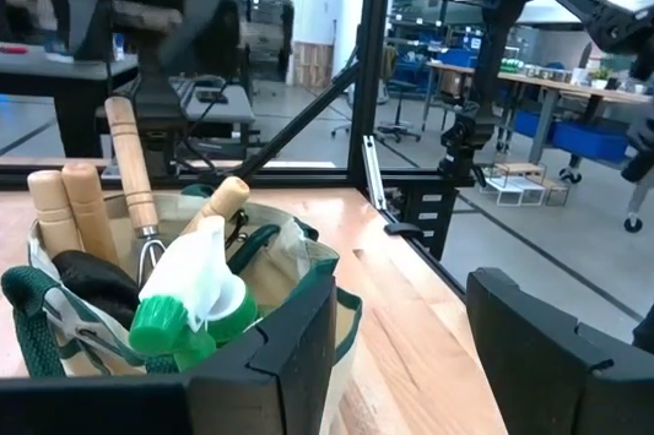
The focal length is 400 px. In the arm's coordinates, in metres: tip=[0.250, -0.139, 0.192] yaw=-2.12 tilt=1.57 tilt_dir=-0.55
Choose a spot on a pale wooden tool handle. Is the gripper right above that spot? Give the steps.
Pale wooden tool handle: pixel (46, 183)
Where the gripper would land: below the image
Gap right in the image ≈ -0.187 m
Gap up in the image ≈ 0.119 m
Image right, in the arm's axes = (cos(yaw), sin(yaw)) = (cos(-2.12), sin(-2.12)) = (-0.522, -0.853)
Image up, in the arm's axes = (-sin(yaw), cos(yaw)) = (0.853, -0.522)
Move = gap right × image right + gap up × image up = -0.187 × (-0.522, -0.853) + 0.119 × (0.853, -0.522) = (0.199, 0.097) m
Target = tip + move = (0.250, -0.139) + (0.199, 0.097) = (0.449, -0.042) m
Length of the move = √(0.199² + 0.097²) = 0.221 m
Lined up (within 0.02 m)? 0.221 ≥ 0.02, so no
